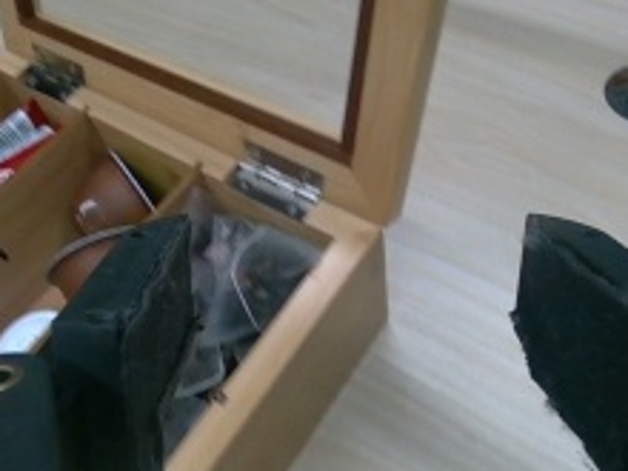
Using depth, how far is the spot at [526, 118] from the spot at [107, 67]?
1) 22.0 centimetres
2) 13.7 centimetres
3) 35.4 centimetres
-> 1) 22.0 centimetres
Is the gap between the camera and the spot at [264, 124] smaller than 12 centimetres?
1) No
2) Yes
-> 1) No
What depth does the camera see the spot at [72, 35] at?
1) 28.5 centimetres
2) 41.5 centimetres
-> 1) 28.5 centimetres
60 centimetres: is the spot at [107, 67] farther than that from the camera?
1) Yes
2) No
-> 2) No
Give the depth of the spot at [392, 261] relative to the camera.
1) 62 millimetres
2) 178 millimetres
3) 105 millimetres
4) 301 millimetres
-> 4) 301 millimetres
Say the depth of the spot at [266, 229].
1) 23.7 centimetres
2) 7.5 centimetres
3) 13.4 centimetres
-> 1) 23.7 centimetres
